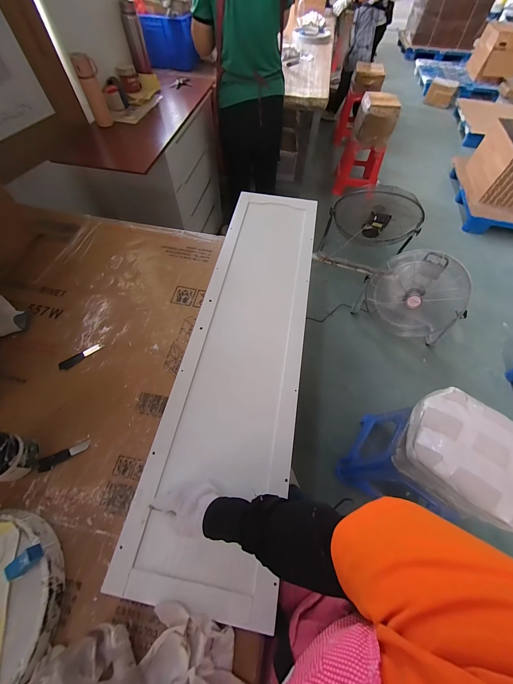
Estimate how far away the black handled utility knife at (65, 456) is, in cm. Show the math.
Opposite edges: (37, 468), (89, 446)
Physical size across the line of sight ≈ 12.2 cm
Apparent size = √((89 − 37)² + (468 − 446)²) = 56 px
Focal length ≈ 250 px
Depth = focal length × physical size ÷ apparent size = 250 × 12.2 ÷ 56 = 54.5 cm
